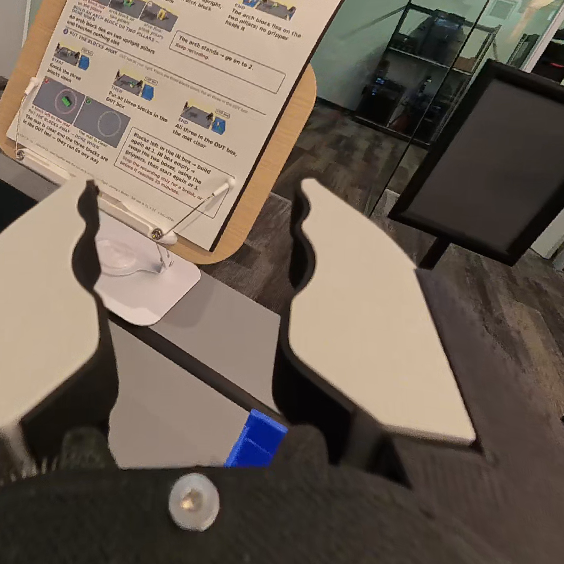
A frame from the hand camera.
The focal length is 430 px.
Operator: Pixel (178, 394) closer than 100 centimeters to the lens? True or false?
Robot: true
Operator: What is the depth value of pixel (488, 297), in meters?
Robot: Approximately 2.904 meters.
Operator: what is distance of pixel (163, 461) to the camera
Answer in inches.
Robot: I'd say 15.8 inches.
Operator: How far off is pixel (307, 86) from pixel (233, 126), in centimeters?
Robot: Best guess: 8.1 centimeters.
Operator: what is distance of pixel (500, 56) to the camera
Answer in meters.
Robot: Somewhere near 3.634 meters.
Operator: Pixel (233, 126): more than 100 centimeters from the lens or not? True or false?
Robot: false
